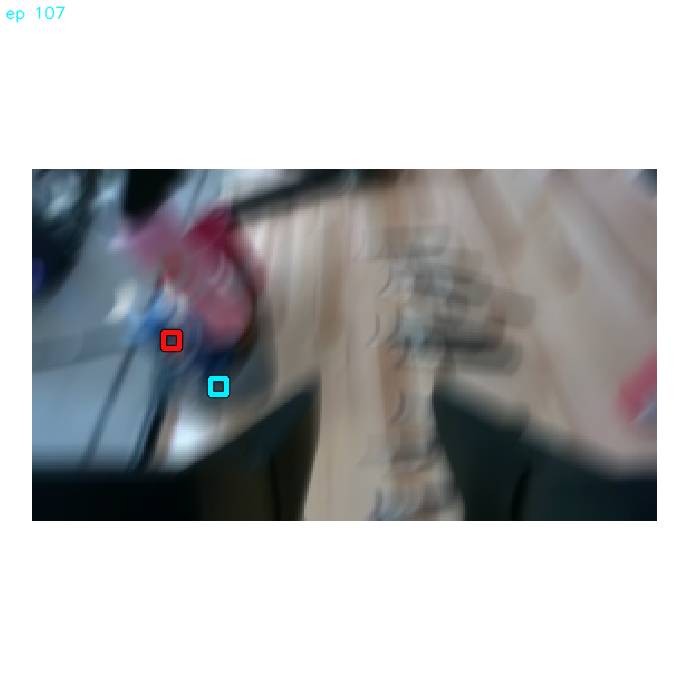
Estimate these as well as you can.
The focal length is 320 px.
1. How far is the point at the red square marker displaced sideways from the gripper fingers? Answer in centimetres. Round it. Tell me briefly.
Best guess: 22 centimetres left.
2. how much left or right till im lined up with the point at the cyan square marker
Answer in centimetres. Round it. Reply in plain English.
Roughly 16 centimetres left for the point at the cyan square marker.
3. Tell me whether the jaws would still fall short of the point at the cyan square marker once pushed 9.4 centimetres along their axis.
Yes.
